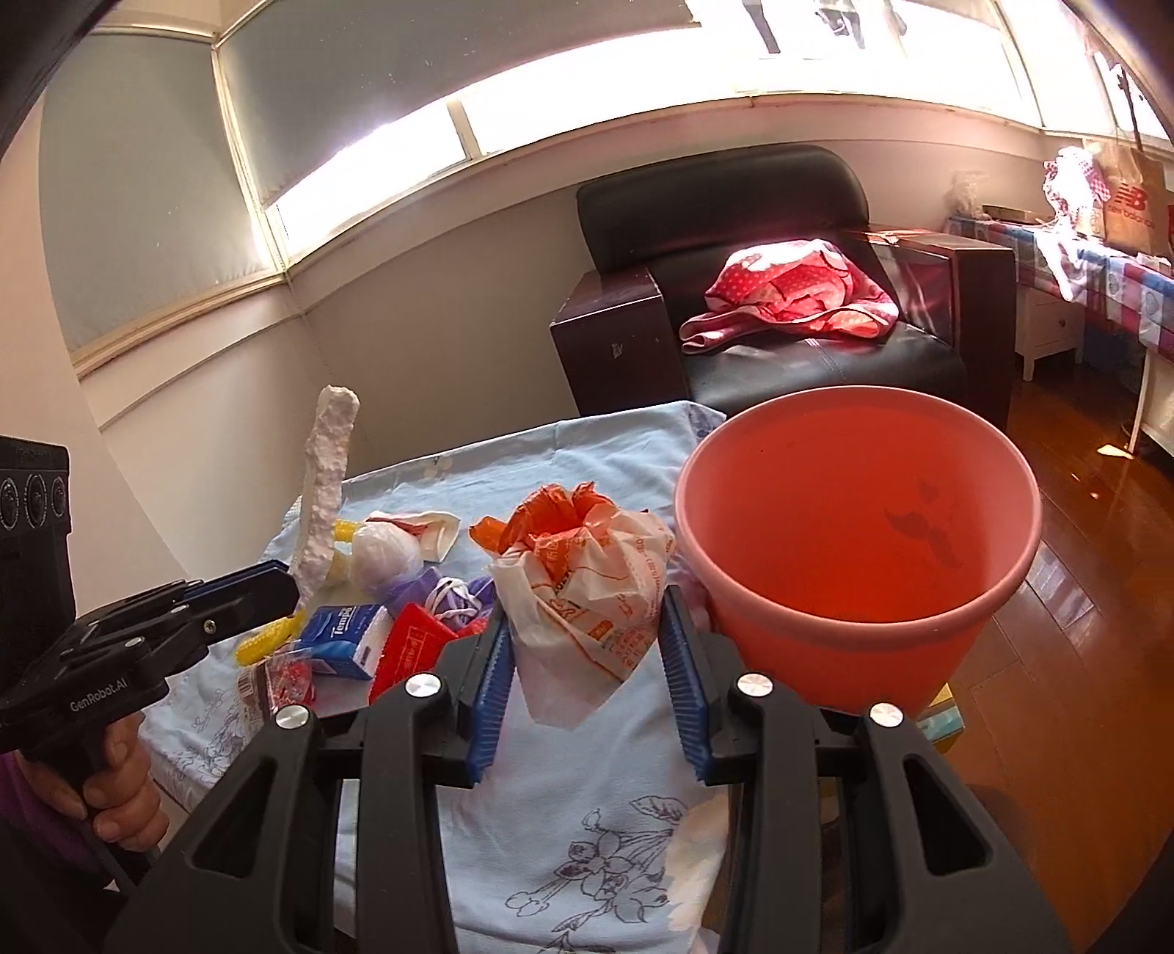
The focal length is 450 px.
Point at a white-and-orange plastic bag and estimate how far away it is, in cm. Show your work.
Pixel: (577, 571)
Edges: (511, 622), (665, 571)
Size in pixels = sqrt((665 - 511)**2 + (622 - 571)**2) = 162 px
Physical size ~ 4.2 cm
Distance from the camera = focal length * physical size / size in pixels = 450 * 4.2 / 162 = 11.7 cm
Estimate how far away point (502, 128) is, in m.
1.058
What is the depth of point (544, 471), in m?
0.422
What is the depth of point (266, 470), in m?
1.069
